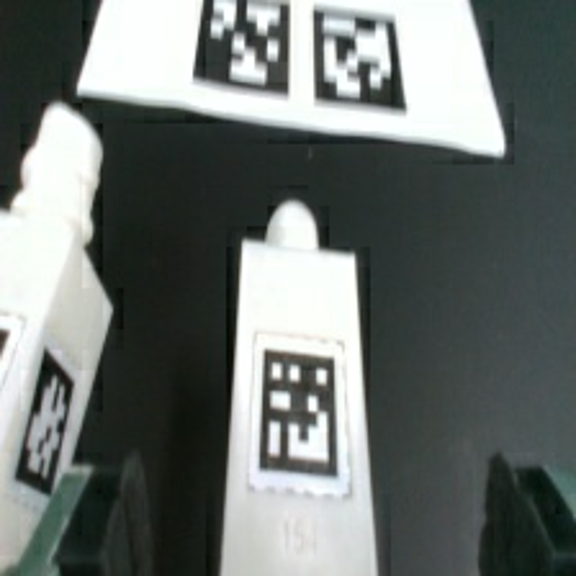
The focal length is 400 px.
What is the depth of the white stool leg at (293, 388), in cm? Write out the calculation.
Real size: about 3.4 cm
Endpoints: (235, 388), (361, 388)
Apparent size = 361 - 235 = 126 px
Depth = focal length * real size / apparent size = 400 * 3.4 / 126 = 10.8 cm
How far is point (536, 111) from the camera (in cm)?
22.2
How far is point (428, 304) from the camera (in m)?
0.167
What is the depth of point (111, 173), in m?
0.176
